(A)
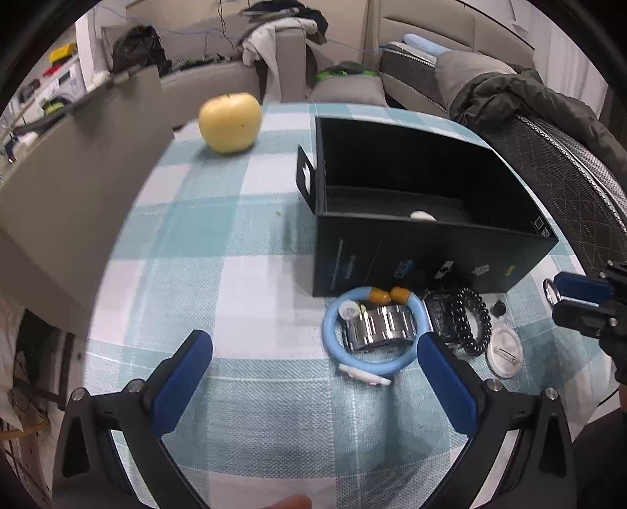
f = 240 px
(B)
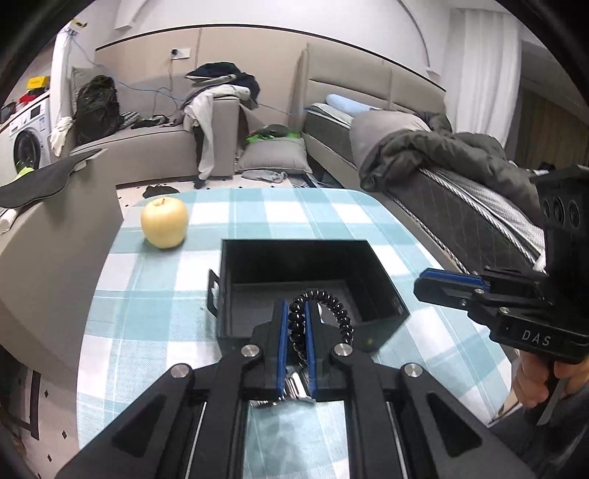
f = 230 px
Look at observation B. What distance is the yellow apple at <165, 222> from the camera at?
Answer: I'd estimate 10.6 in.
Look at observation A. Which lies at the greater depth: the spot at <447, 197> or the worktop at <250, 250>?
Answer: The spot at <447, 197> is farther.
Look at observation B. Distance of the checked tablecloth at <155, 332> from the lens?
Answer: 8.1 in from the camera.
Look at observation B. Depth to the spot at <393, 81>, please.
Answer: Somewhere near 61.3 in.
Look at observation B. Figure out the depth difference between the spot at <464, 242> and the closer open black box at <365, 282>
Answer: Roughly 11.2 in.
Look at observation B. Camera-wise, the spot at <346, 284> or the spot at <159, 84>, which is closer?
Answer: Going with the spot at <346, 284>.
